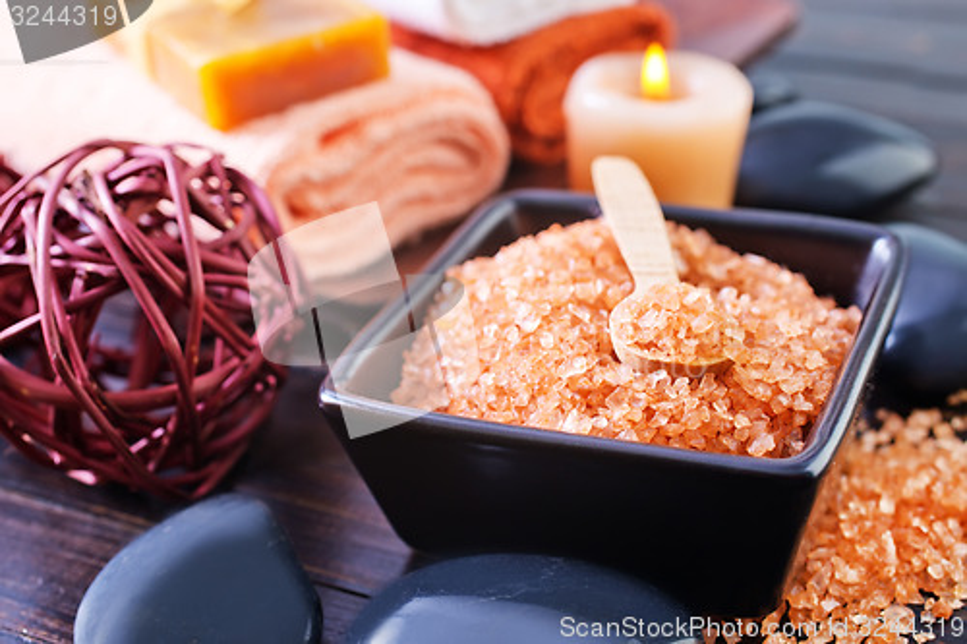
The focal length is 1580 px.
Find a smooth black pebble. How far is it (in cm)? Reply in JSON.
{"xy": [204, 583], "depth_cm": 34.7}
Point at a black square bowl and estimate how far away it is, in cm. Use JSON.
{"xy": [594, 476], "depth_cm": 32.7}
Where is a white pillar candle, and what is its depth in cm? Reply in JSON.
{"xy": [662, 126], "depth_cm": 46.7}
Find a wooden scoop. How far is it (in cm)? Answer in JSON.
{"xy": [643, 262], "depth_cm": 37.6}
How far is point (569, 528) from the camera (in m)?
0.341
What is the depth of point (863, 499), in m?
0.372
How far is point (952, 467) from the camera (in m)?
0.379
